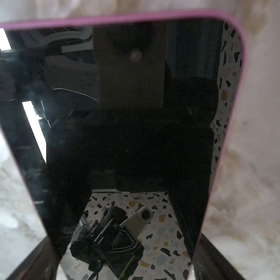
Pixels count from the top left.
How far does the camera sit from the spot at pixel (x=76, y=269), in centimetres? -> The spot at pixel (x=76, y=269) sits about 8.7 centimetres away.
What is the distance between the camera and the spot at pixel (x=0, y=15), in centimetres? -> It's 4.5 centimetres away.
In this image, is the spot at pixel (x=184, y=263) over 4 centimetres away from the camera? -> Yes
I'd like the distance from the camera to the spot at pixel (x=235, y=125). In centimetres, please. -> Roughly 6.6 centimetres.
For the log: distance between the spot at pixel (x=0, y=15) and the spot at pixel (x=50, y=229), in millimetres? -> 81 millimetres
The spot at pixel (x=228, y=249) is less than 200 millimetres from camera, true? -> Yes
